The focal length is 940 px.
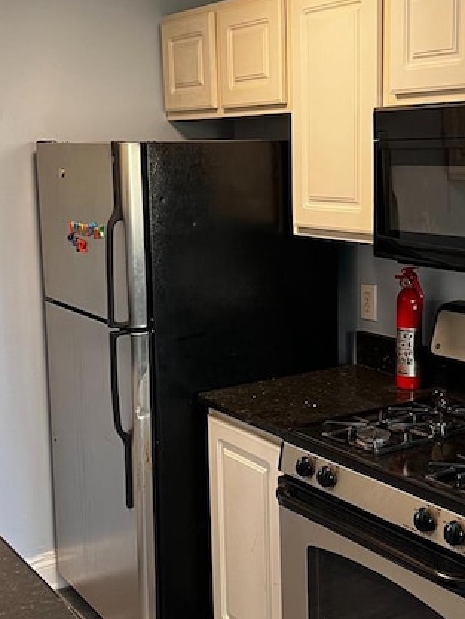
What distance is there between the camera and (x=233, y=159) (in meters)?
2.88

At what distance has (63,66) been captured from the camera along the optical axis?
3.34 metres

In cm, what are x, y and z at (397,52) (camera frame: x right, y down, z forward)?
(42, -65, 235)

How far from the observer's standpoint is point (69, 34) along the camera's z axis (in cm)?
333

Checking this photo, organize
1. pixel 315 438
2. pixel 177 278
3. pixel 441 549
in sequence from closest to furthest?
pixel 441 549
pixel 315 438
pixel 177 278

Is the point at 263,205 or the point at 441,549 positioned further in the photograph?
the point at 263,205

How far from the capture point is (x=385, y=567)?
213 cm

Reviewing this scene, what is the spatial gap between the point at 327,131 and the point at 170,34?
1.01 meters

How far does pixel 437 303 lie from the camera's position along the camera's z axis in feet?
9.28

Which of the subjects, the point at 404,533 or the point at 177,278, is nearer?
the point at 404,533

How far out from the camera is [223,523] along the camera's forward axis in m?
2.85

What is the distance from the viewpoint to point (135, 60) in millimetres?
3445

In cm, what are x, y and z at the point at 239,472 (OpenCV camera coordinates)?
(2, 47, 272)

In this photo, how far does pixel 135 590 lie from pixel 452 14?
1.93 meters

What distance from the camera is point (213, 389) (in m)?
2.94

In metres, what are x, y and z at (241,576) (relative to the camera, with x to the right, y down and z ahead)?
(0.03, 0.78, 2.78)

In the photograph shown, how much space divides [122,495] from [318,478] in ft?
2.87

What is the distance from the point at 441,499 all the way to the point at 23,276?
1.89 metres

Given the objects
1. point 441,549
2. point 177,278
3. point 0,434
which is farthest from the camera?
point 0,434

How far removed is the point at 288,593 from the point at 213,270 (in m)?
0.97

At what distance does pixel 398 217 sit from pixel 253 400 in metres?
0.73

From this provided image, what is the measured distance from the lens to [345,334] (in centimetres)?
324
